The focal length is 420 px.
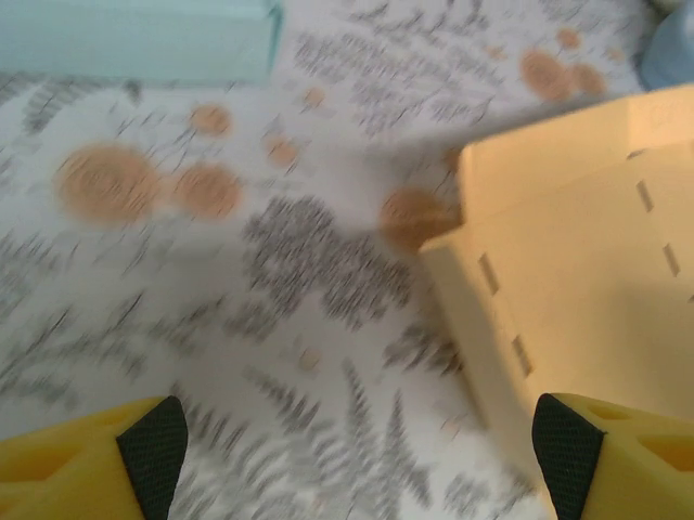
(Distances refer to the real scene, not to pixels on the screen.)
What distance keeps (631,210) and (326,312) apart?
0.210 meters

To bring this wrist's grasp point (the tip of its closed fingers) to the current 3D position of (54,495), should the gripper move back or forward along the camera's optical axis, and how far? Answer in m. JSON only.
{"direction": "back", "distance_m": 0.038}

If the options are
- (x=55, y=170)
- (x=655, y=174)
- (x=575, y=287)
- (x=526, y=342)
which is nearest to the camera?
(x=55, y=170)

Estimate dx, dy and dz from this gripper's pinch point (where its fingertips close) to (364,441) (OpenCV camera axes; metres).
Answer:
(0.004, 0.044, 0.089)

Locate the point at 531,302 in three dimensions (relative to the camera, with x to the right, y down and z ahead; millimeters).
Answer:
(96, 22, 223)

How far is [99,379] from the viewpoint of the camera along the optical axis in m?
0.160

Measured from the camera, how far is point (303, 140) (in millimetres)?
223

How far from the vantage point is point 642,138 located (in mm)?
273

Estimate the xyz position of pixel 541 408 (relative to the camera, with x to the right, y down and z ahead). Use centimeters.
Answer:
(4.0, 3.1, 8.9)

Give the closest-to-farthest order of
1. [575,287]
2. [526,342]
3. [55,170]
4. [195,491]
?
[195,491], [55,170], [526,342], [575,287]

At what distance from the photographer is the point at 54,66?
0.186 meters

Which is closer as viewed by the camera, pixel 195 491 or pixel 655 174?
pixel 195 491

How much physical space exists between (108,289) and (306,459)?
4.19 inches

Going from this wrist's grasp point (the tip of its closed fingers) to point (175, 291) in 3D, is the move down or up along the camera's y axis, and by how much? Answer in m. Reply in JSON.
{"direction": "up", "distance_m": 0.021}

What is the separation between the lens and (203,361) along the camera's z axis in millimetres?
173

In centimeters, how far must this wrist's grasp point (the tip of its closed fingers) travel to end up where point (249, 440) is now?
9.4

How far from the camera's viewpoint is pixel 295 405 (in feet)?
0.586

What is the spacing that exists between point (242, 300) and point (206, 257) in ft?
0.082

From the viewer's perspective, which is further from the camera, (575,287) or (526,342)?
(575,287)

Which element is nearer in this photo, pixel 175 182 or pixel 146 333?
pixel 146 333

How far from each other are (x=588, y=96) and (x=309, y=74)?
0.214 metres

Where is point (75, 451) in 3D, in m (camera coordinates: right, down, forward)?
(-0.046, 0.032, 0.069)

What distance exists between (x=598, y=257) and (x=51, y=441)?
268 mm

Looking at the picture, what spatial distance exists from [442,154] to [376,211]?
61 mm

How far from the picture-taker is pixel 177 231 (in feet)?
0.613

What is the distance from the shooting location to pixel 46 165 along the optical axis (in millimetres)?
179

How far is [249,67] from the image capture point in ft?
0.695
